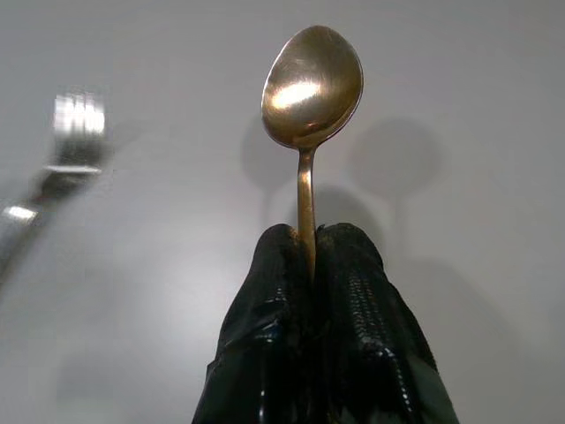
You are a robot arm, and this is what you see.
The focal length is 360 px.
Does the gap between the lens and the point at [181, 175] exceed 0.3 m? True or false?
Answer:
False
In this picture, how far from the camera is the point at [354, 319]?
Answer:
0.063 m
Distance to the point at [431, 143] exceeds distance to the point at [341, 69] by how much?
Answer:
0.073 m
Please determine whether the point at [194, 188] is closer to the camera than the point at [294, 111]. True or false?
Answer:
False
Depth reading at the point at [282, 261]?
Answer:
0.077 m
